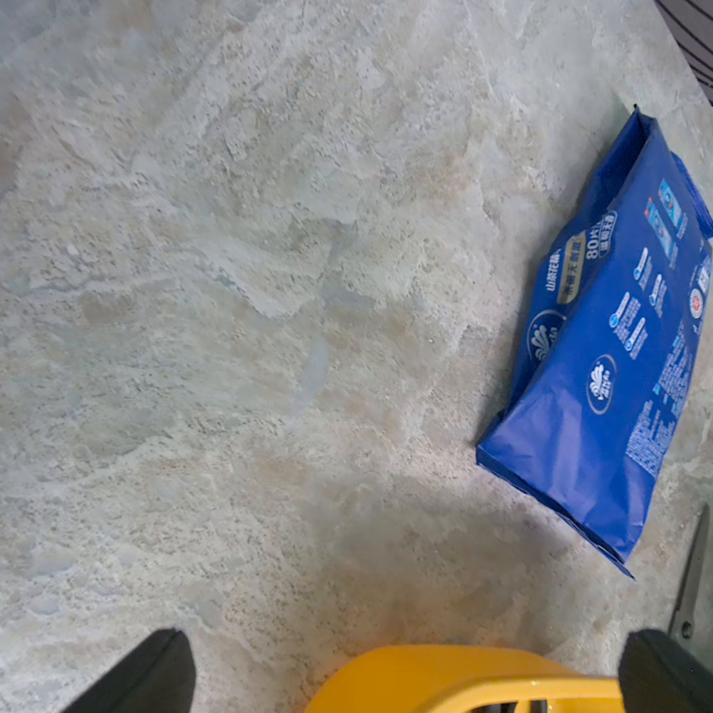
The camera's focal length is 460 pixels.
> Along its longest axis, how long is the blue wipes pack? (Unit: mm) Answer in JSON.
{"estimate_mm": 200}
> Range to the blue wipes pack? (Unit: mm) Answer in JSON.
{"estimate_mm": 221}
